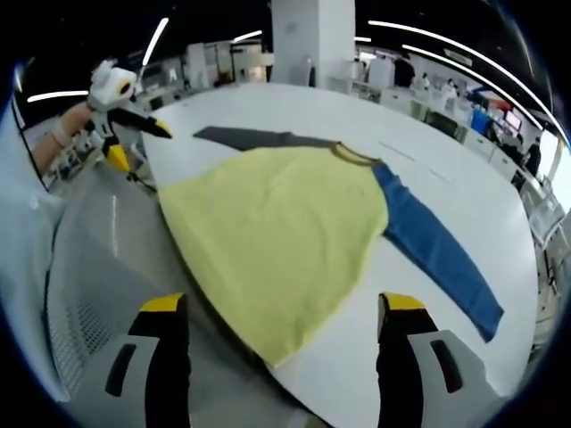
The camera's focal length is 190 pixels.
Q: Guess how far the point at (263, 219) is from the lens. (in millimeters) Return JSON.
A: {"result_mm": 289}
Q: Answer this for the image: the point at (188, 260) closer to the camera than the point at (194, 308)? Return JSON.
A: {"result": false}
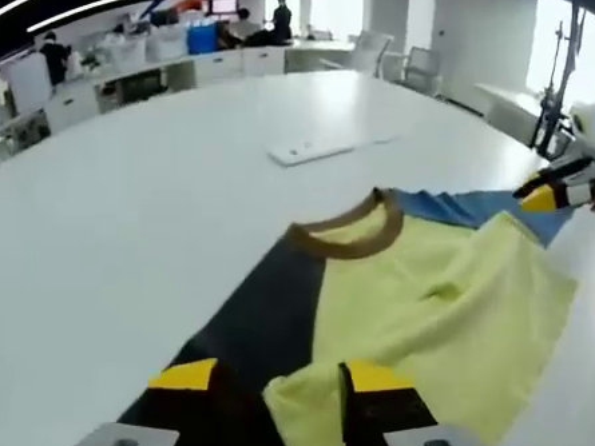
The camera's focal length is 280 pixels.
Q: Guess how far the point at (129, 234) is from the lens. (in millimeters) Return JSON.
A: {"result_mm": 268}
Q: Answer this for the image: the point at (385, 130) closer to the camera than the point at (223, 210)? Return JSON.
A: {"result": false}
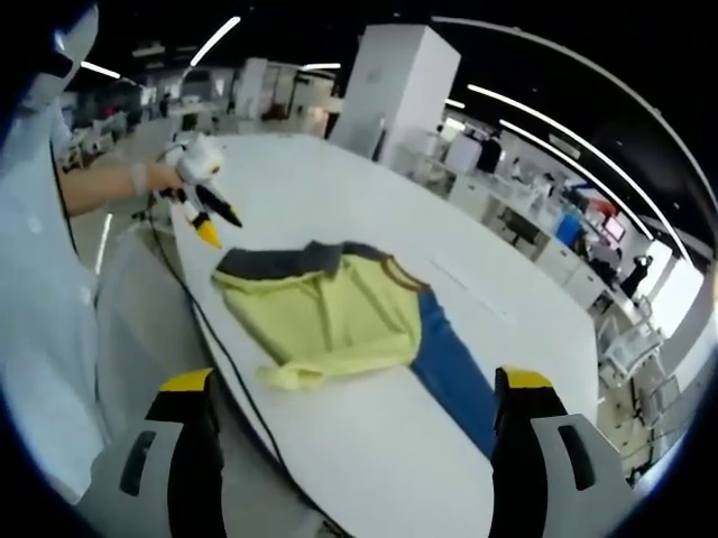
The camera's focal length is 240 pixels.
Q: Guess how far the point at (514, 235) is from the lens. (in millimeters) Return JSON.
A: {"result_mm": 2759}
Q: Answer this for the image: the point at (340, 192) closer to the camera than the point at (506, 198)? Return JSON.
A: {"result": true}
